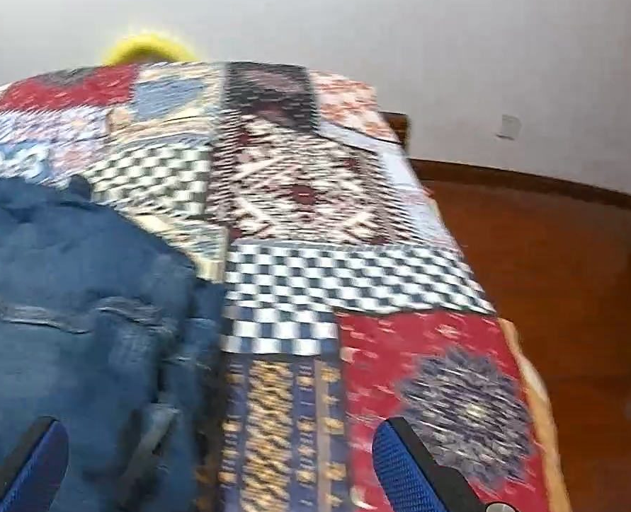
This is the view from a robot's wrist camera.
[request] Give me the difference in range between the spot at [183, 425] and the spot at [18, 496], the first being farther.
[reply] Depth difference is 0.141 meters.
[request] How far is the spot at [442, 98] from me, looking through this camera?
[reply] The spot at [442, 98] sits about 1.401 meters away.
[request] What's the camera-distance offset of the spot at [488, 218] beyond the spot at [146, 466]?
[reply] The spot at [488, 218] is 1.271 meters farther back.
[request] Please determine how far apart the spot at [146, 466] and the spot at [183, 425] are.
[reply] Somewhere around 0.032 meters.
